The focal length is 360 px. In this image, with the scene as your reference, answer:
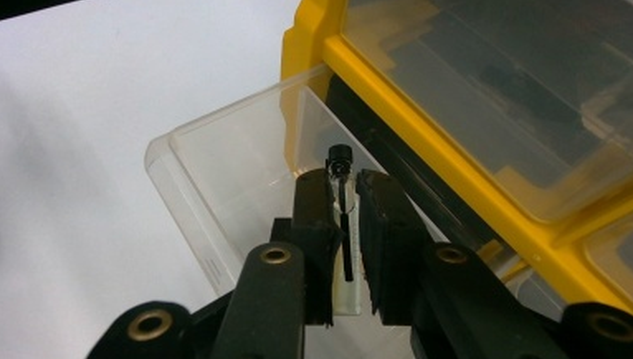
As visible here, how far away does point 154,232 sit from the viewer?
0.229m

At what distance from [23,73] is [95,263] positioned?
182 millimetres

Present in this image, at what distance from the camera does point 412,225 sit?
0.075 m

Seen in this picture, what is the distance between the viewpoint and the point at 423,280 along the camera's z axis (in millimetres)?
68

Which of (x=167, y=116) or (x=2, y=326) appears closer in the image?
(x=2, y=326)

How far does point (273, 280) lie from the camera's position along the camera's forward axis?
6.2 cm

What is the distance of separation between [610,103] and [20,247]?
0.288m

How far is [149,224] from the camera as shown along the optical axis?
23.2 cm

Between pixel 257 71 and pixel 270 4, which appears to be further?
pixel 270 4

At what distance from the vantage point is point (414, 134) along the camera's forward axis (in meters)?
0.144

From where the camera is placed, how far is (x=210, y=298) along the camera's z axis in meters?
0.212

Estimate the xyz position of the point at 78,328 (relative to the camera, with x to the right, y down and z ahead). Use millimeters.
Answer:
(-131, 82, 195)

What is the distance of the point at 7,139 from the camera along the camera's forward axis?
25.1 centimetres

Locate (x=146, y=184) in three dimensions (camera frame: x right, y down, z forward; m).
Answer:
(-0.117, 0.003, 0.246)

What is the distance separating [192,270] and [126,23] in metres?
0.248

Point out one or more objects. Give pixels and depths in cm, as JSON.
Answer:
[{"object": "drawer", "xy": [212, 186], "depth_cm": 19.2}, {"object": "black cap", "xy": [341, 156], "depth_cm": 9.5}]

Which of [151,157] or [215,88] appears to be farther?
[215,88]

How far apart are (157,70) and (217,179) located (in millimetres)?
168
